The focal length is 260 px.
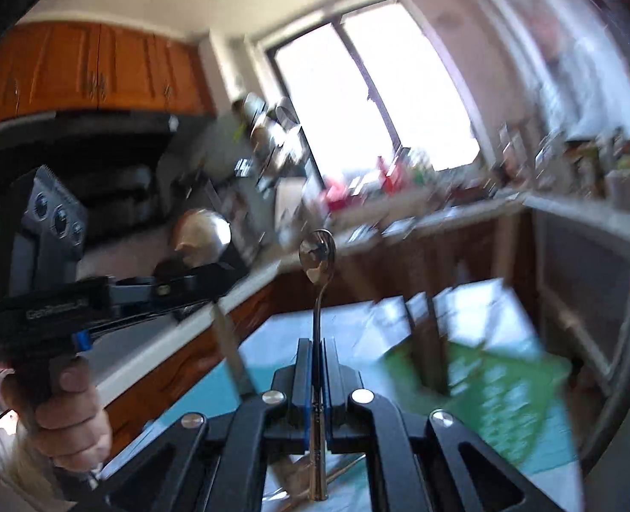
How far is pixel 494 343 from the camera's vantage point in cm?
30.9

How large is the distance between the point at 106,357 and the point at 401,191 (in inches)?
65.38

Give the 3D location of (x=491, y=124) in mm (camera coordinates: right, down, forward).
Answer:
(1183, -924, 1310)

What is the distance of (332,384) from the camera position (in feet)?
0.266

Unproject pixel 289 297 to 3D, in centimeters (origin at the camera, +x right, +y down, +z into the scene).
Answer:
(-11.7, 19.4, 120.2)

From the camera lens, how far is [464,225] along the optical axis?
85.9cm

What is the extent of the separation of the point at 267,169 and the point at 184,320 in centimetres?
88.7

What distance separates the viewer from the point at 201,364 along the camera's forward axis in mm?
692

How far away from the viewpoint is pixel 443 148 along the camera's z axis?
1.586m

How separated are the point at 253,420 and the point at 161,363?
688mm

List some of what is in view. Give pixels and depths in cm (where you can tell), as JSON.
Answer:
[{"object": "green utensil box", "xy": [498, 388], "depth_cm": 22.8}, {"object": "smaller spoon", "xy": [317, 256]}]

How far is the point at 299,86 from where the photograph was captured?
172.1 cm

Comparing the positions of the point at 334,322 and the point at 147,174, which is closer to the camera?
the point at 334,322

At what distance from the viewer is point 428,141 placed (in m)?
1.604

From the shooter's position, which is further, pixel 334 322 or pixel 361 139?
pixel 361 139

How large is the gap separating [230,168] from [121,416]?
126.4 cm

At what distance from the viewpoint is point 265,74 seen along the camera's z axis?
152.7cm

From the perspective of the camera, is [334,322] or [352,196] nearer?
[334,322]
